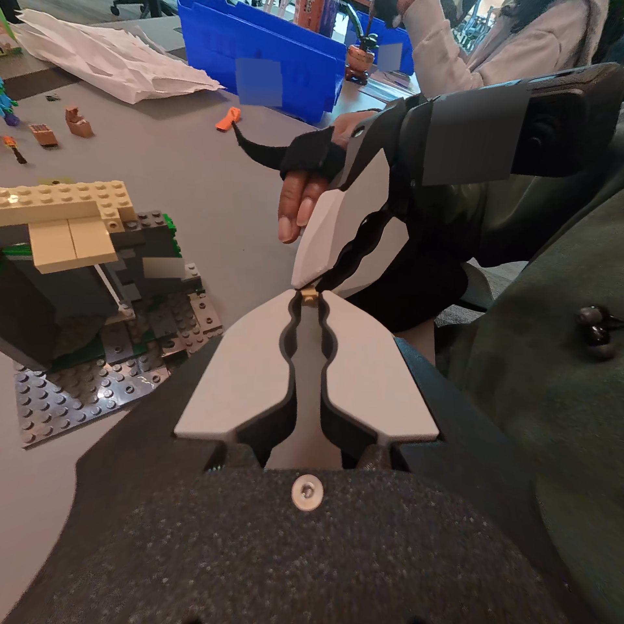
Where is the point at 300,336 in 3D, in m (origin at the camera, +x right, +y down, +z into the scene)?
(-0.011, 0.023, 0.241)

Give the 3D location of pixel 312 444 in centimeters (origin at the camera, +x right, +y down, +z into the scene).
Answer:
(0.0, 9.7, 19.3)

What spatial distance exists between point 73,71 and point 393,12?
70.4 cm

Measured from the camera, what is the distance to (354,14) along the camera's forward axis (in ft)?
2.435

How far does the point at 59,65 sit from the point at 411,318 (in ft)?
1.964

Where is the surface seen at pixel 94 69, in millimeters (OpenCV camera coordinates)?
(-324, -361, 389)

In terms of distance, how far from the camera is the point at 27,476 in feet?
0.480

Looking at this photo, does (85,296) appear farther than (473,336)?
No

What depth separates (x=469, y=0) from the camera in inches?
69.87

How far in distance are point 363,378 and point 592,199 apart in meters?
0.315

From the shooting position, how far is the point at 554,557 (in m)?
0.045

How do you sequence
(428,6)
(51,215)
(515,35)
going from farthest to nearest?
(515,35)
(428,6)
(51,215)

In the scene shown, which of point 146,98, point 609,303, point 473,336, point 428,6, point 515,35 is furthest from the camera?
point 515,35

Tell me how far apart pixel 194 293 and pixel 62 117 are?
0.328 meters

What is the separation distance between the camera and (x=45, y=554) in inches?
5.22

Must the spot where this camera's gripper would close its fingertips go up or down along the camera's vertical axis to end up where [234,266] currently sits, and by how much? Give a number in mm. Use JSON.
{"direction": "up", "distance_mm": 38}

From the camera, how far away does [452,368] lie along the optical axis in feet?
0.838

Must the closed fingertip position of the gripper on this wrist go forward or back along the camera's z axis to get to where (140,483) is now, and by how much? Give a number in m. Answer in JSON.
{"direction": "back", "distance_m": 0.090}

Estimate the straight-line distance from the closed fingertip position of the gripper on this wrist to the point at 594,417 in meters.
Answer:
0.179

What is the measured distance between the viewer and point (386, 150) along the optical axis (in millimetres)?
154

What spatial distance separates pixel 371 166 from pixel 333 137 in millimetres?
39

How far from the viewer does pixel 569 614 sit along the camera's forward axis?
1.55 inches

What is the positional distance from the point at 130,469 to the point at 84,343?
7.02 inches

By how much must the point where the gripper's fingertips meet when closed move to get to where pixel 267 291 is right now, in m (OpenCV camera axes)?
(-0.043, -0.011, 0.117)

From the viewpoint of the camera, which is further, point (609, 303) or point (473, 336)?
point (473, 336)

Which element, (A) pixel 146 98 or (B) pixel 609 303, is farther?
(A) pixel 146 98

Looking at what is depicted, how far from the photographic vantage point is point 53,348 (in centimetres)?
17.5
